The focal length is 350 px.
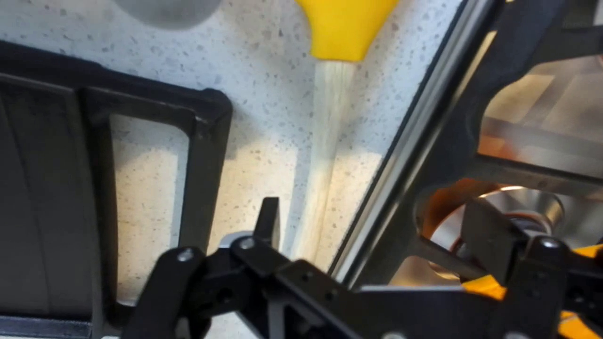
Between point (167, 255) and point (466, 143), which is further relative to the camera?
point (466, 143)

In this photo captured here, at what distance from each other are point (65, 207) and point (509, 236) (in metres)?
0.22

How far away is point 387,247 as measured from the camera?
0.22m

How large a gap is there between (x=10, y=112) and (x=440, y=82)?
0.698 ft

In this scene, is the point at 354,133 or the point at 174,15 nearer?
the point at 174,15

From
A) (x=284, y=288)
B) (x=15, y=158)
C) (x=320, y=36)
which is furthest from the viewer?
(x=15, y=158)

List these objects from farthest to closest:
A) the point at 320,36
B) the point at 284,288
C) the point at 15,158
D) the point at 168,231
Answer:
the point at 168,231, the point at 15,158, the point at 320,36, the point at 284,288

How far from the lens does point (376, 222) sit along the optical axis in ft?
0.76

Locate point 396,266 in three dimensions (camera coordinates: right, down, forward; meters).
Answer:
(0.060, 0.062, 0.224)

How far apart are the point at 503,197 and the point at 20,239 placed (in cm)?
33.5

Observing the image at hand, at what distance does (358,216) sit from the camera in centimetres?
25.2

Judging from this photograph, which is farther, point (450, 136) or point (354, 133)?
point (354, 133)

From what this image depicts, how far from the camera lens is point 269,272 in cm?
9.4

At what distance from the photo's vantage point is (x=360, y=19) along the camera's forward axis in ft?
0.51

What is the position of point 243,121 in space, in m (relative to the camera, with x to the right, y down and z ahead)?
(-0.035, -0.029, 0.201)

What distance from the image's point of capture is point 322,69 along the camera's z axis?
168 millimetres

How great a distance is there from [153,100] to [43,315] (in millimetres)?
213

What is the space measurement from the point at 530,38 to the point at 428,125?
6.2 cm

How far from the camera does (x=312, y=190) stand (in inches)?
8.36

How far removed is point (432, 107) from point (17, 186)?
0.23 meters

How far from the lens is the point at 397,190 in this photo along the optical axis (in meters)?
0.21

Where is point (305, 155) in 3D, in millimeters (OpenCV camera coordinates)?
(1, -10, 217)

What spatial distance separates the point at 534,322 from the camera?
7.3 centimetres
